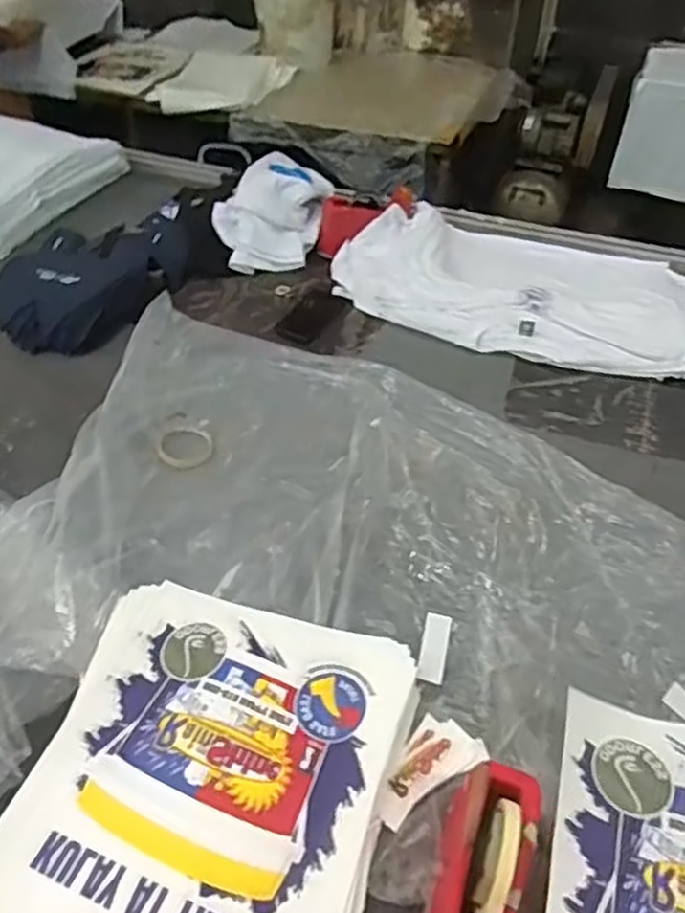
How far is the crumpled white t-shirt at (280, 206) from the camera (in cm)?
154.7
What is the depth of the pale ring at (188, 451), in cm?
108.6
